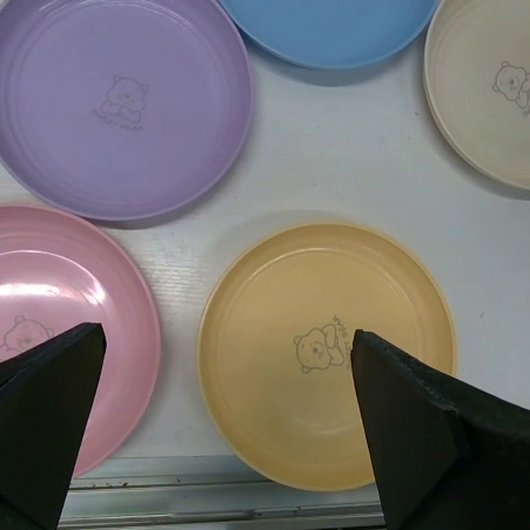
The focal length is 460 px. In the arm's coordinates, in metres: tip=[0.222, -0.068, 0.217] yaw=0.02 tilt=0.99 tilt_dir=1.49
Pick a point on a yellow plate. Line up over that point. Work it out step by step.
Yellow plate: at (326, 354)
Spot straight below the gripper: (197, 334)
Gap right in the picture ≈ 0.102 m
Gap up in the picture ≈ -0.015 m
Picture right, in the arm's axes = (cos(yaw), sin(yaw)) = (cos(0.02), sin(0.02)) = (1.000, 0.020)
Picture up, in the arm's axes = (-sin(yaw), cos(yaw)) = (-0.020, 1.000)
Move = gap right · picture right + gap up · picture up = 0.102 · (1.000, 0.020) + (-0.015) · (-0.020, 1.000) = (0.102, -0.013) m
New position = tip + move = (0.222, -0.068) + (0.102, -0.013) = (0.324, -0.081) m
Length of the move = √(0.102² + (-0.013)²) = 0.103 m
Already lined up (within 0.02 m)? 0.103 ≥ 0.02, so no
